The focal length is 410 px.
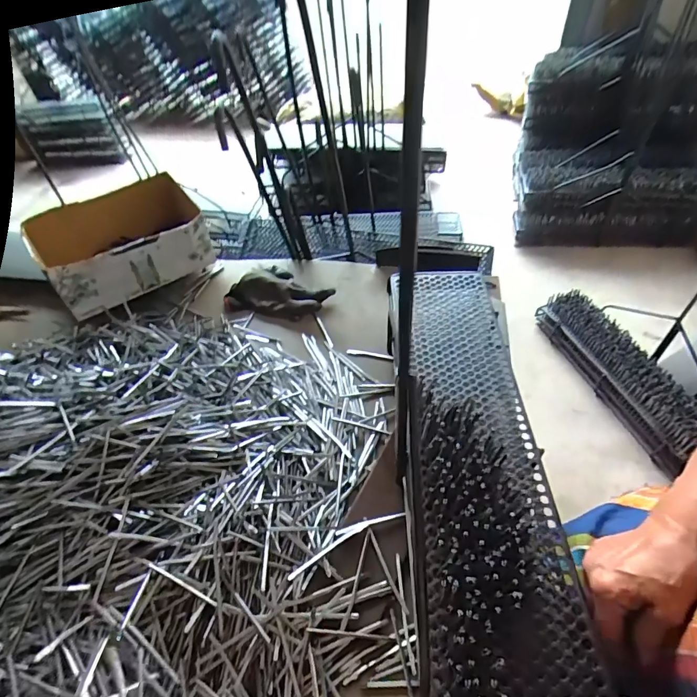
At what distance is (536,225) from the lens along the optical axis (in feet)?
5.06

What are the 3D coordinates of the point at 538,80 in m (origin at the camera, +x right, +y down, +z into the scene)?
(0.777, -1.099, 1.668)

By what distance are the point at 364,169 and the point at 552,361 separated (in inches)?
32.61

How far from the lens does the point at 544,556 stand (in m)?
0.38

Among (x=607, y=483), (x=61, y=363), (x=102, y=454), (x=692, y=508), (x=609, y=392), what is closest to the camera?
(x=692, y=508)

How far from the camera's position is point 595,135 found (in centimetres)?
173.1

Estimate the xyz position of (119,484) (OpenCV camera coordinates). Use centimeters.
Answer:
(-27.4, 16.3, 48.8)

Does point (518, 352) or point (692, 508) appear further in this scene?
point (518, 352)

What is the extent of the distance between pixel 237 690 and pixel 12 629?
0.25 meters

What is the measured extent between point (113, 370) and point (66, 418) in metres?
0.09

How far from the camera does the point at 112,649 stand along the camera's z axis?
1.355 ft

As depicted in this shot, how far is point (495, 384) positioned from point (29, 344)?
0.72m

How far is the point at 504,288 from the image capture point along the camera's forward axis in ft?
4.93

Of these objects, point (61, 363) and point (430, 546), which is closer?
point (430, 546)

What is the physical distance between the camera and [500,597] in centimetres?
32.8

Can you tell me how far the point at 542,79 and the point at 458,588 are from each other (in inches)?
77.28

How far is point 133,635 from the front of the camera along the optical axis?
1.381ft

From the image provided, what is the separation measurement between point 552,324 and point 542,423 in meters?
0.33

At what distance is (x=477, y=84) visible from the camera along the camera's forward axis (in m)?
2.33

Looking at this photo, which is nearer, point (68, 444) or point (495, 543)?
point (495, 543)

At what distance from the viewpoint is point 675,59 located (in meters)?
1.56

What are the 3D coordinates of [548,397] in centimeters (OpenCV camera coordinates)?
(56.6, 13.9, 115.5)

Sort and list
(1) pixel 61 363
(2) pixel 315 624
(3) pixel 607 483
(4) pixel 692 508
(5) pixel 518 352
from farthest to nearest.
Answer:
(5) pixel 518 352
(3) pixel 607 483
(1) pixel 61 363
(2) pixel 315 624
(4) pixel 692 508
